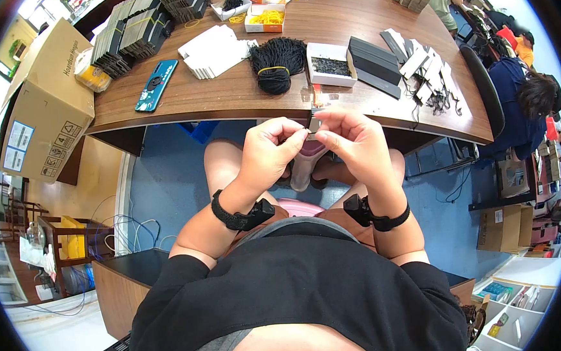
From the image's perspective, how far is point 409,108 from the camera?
38.0cm

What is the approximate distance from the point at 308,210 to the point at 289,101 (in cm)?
39.1

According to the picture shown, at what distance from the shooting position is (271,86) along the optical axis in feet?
1.18

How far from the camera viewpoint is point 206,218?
0.29 meters

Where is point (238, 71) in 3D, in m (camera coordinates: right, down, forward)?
(-0.093, -0.234, 0.397)

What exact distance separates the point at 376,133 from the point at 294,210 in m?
0.48

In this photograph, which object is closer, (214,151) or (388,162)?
(388,162)

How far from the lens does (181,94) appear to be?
1.284 ft

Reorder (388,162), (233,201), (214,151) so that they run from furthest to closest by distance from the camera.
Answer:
(214,151)
(233,201)
(388,162)

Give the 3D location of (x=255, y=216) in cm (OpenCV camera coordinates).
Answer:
(-4.2, 7.0, 33.3)

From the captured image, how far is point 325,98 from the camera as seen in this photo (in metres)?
0.38

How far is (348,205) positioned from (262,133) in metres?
0.19

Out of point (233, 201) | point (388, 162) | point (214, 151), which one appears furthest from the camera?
point (214, 151)

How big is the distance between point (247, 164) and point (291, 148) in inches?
2.33

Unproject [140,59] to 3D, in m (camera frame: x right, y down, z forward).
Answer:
(-0.440, -0.365, 0.428)

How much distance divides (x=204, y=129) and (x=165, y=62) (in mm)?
669

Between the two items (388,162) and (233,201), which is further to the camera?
(233,201)

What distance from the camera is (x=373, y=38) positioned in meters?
0.42

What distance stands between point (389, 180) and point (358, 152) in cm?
5.7

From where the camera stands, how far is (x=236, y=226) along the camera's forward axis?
0.979 ft

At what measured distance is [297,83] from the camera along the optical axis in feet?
1.27

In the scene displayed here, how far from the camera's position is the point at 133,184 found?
1.13m
